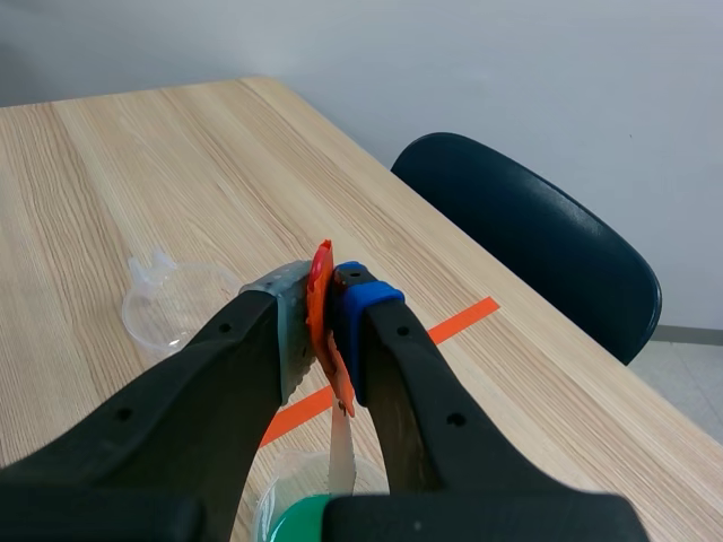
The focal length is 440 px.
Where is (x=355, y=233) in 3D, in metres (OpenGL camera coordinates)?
(-0.018, 0.047, -0.585)

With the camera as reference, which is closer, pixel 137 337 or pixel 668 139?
pixel 137 337

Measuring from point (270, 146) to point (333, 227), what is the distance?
21.0cm

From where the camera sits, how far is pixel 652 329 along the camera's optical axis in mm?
495

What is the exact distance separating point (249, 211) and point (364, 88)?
17.68 inches

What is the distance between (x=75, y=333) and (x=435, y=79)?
30.05 inches

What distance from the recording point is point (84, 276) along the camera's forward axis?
46.6 cm

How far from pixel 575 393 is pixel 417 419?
461 mm

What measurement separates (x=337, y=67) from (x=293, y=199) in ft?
1.280

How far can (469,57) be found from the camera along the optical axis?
0.852m

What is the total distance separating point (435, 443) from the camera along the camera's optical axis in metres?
0.061

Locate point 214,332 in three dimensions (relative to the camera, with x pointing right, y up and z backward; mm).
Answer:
(-31, -13, -87)

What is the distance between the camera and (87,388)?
38.1cm

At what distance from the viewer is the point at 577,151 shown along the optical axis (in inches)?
39.43

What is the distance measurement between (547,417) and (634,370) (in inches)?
48.21

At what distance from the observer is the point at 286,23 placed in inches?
31.62

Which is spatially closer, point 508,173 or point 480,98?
point 508,173

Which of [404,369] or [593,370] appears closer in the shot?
[404,369]

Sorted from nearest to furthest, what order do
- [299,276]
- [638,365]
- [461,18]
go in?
[299,276], [461,18], [638,365]

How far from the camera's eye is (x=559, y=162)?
102.0 cm

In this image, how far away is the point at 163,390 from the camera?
6.8cm

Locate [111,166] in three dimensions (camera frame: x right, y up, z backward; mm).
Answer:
(-355, 141, -603)

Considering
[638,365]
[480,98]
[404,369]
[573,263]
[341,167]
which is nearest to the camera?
[404,369]
